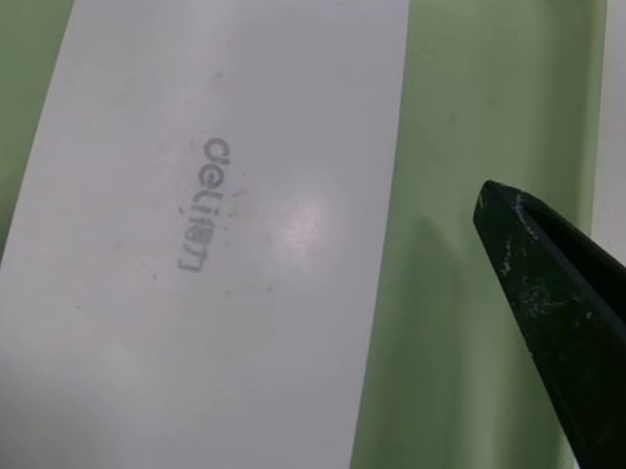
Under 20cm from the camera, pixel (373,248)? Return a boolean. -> True
